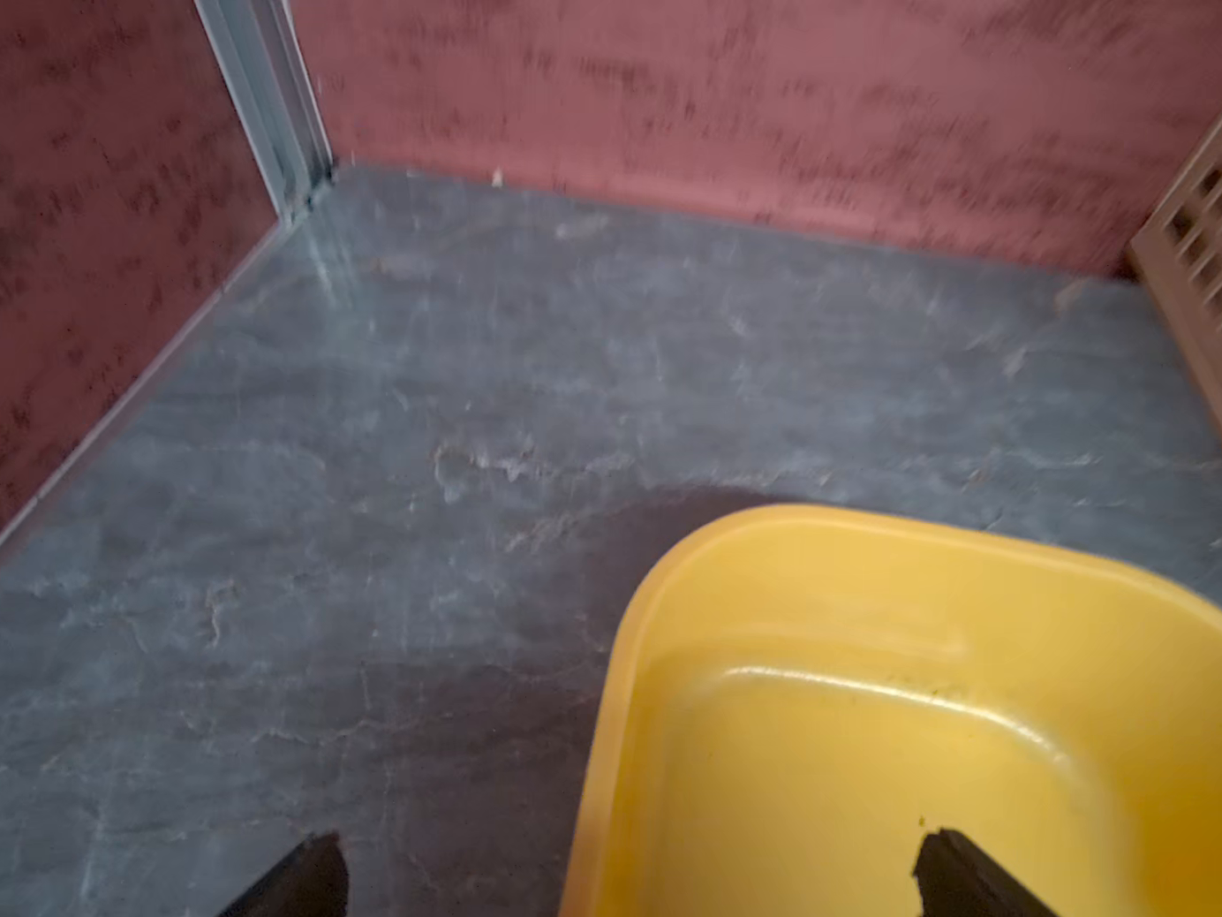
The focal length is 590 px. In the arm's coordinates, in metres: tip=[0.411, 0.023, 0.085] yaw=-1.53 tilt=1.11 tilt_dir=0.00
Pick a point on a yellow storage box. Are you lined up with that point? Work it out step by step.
Yellow storage box: at (983, 779)
Where the gripper would land, going straight down: (612, 910)
Gap right in the image ≈ 0.114 m
Gap up in the image ≈ 0.033 m
Image right, in the arm's axes = (cos(yaw), sin(yaw)) = (cos(-1.53), sin(-1.53)) = (0.041, -0.999)
Image up, in the arm's axes = (-sin(yaw), cos(yaw)) = (0.999, 0.041)
Move = gap right × image right + gap up × image up = 0.114 × (0.041, -0.999) + 0.033 × (0.999, 0.041) = (0.038, -0.113) m
Target = tip + move = (0.411, 0.023) + (0.038, -0.113) = (0.449, -0.090) m
Length of the move = √(0.038² + (-0.113)²) = 0.119 m
Lined up (within 0.02 m)? 0.119 ≥ 0.02, so no
